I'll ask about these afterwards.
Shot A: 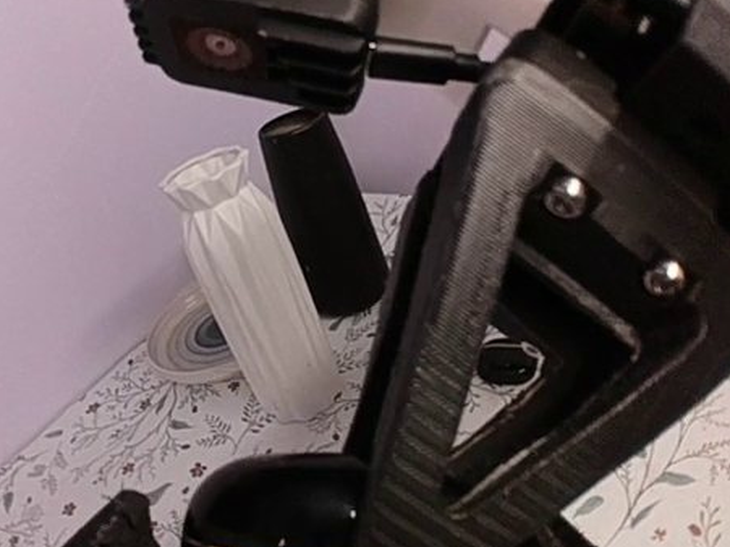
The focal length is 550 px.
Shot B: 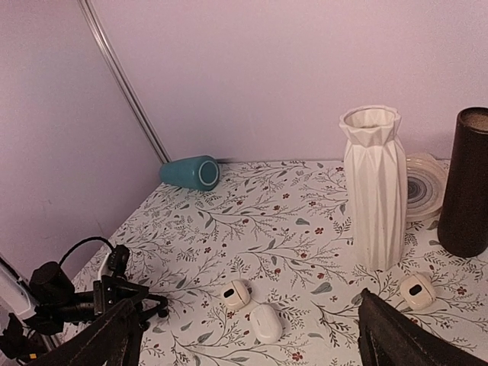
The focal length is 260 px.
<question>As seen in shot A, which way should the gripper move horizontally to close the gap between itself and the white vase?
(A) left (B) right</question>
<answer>A</answer>
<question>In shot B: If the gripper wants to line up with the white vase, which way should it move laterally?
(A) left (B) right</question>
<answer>B</answer>
